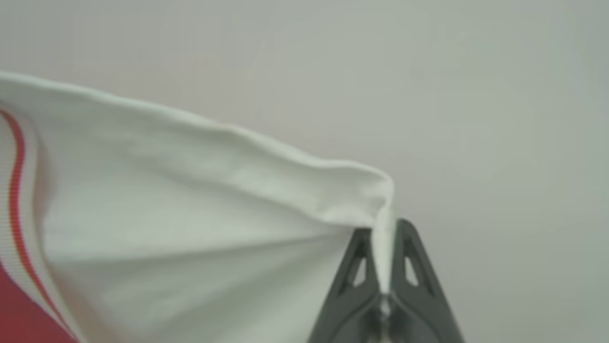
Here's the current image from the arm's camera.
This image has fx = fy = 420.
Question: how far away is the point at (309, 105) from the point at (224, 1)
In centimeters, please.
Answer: About 7.2 cm, straight-line.

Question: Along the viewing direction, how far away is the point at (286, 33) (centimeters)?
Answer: It's 24.6 cm away.

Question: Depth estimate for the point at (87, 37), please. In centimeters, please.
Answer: Roughly 26.3 cm from the viewpoint.

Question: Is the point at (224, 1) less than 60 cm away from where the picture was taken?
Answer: yes

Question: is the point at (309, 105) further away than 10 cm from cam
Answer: yes

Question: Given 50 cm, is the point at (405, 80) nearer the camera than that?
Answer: yes

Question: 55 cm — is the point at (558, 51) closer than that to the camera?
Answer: yes

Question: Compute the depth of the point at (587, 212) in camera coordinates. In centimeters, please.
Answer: 24.5 cm.

